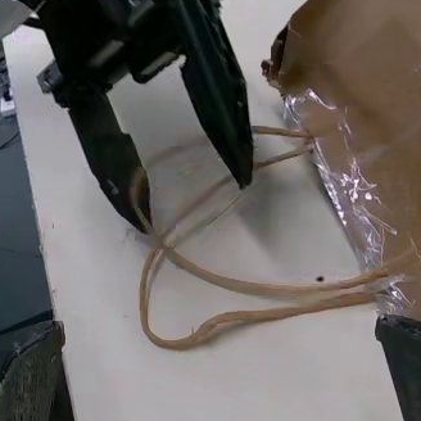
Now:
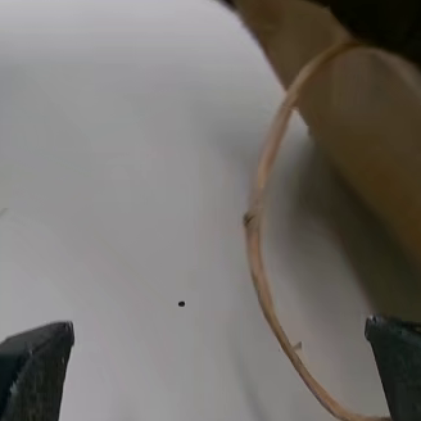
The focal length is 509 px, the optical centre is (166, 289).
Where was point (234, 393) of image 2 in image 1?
hidden
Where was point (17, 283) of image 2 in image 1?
[154, 296]
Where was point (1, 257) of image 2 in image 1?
[134, 276]
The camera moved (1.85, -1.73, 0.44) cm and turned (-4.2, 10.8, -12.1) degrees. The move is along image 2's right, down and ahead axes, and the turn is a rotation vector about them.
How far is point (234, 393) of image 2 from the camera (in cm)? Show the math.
Match in image 1: hidden, so can't triangulate
Estimated depth ≈ 20.0 cm
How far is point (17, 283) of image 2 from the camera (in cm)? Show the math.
Match in image 1: (154, 296)
Lens distortion: small
With the camera's turn undone = (154, 296) rotated by (4.2, -10.8, 12.1) degrees = (60, 246)
Shift in x = 60 - 17 = 43 px
Pixels from centre = 60 - 166 = -106 px
Depth = (focal length * move right - pixels from centre * move ahead) / shift = (509 * 1.85 - (-106) * 0.44) / 43 = (941.65 - (-46.64)) / 43 = 988.29 / 43 = 23.0 cm
